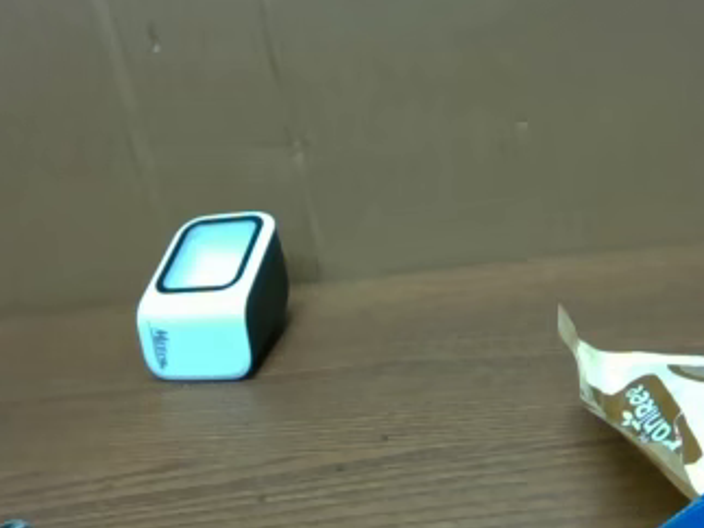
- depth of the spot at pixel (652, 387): 33.8cm.
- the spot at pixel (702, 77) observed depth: 54.6cm.
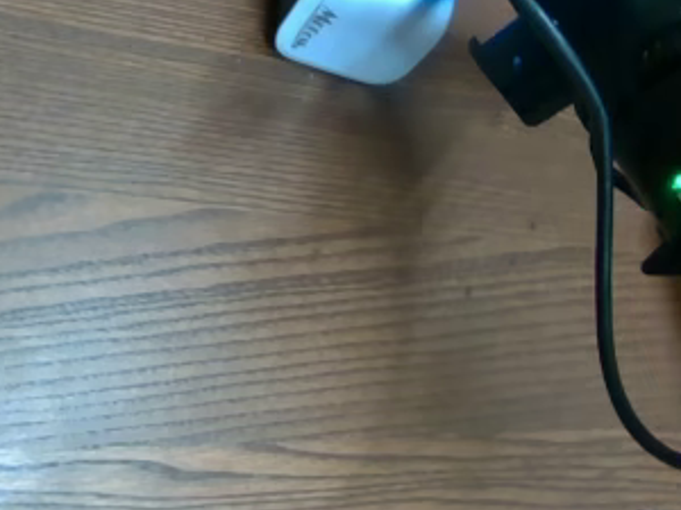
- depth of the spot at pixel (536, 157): 52.8cm.
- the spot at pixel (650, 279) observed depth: 55.7cm.
